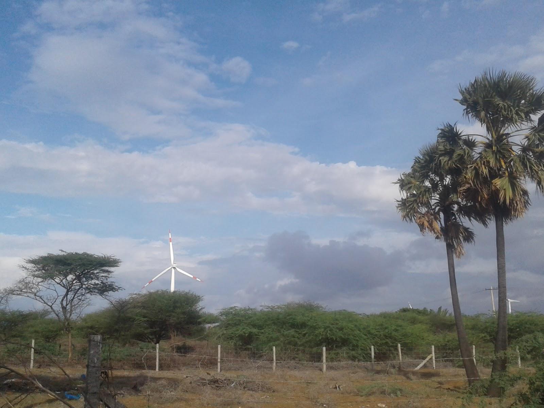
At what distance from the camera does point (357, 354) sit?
940 inches

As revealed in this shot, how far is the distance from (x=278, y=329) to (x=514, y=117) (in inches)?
656

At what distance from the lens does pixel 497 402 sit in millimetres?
9617

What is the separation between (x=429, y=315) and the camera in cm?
3859

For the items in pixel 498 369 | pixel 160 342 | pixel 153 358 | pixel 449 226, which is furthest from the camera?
pixel 160 342

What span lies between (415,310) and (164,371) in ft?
97.7

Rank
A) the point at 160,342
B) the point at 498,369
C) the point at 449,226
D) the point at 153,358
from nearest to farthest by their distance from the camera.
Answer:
the point at 498,369, the point at 449,226, the point at 153,358, the point at 160,342

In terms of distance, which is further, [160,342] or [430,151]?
[160,342]

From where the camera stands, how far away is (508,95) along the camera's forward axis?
13.2 m

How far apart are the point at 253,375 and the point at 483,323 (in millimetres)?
13111

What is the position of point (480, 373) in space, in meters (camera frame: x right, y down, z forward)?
(8.57, 6.99, 19.86)

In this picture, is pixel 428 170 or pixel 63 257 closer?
pixel 428 170

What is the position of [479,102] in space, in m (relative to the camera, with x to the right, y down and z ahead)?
(5.77, -2.81, 13.42)

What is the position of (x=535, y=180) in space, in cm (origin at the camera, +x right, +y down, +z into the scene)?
(695, -63, 1273)

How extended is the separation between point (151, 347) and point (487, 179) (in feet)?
57.8

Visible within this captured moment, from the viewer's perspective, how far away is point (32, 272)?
975 inches

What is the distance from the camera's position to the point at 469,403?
7996 millimetres

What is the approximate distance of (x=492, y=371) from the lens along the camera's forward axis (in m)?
11.5

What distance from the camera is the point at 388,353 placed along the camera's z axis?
83.0 feet

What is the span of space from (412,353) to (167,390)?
15818mm

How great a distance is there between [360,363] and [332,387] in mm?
4314

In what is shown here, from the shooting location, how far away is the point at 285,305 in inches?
1104

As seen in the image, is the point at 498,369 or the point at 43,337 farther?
the point at 43,337
